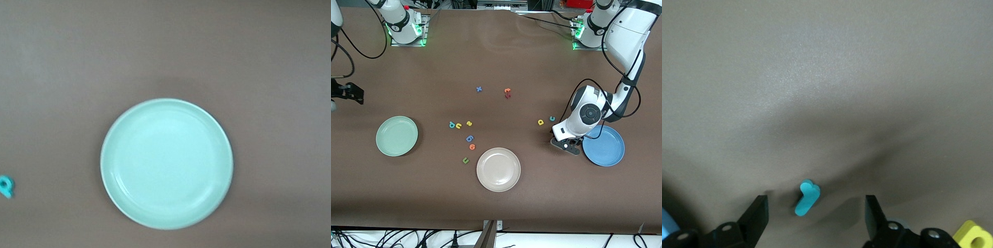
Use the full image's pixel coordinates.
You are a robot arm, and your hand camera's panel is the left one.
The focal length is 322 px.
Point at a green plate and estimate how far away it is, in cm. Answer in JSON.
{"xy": [166, 163], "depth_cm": 50.5}
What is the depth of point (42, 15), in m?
0.480
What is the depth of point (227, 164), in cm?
49.5
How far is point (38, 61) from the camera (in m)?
0.487
